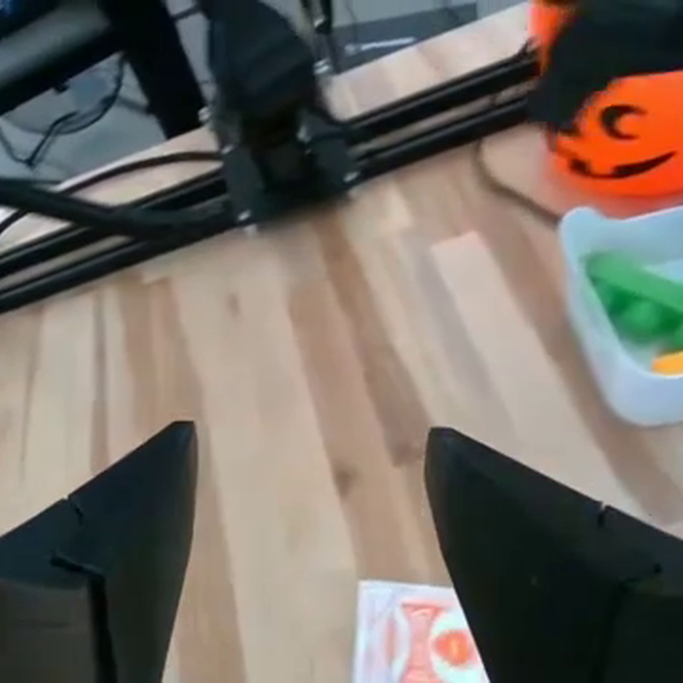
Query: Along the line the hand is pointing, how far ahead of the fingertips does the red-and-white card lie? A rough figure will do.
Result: about 18 cm
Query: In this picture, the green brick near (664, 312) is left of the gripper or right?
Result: right
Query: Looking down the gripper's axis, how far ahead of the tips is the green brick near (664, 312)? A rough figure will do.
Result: about 29 cm
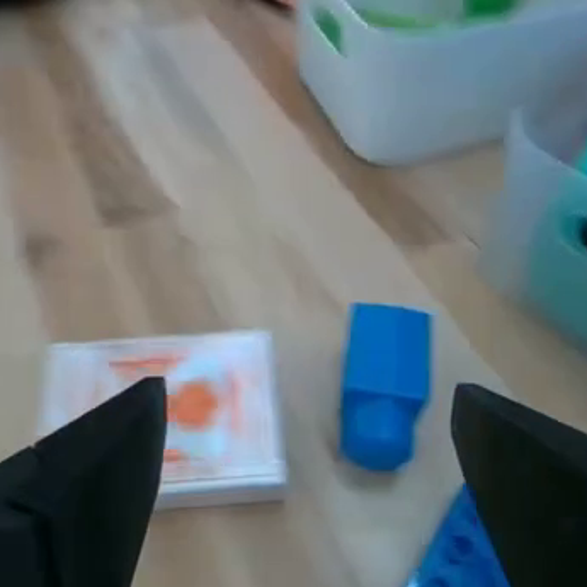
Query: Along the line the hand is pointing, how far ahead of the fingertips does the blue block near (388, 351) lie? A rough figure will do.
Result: about 10 cm
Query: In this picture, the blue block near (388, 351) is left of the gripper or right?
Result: right
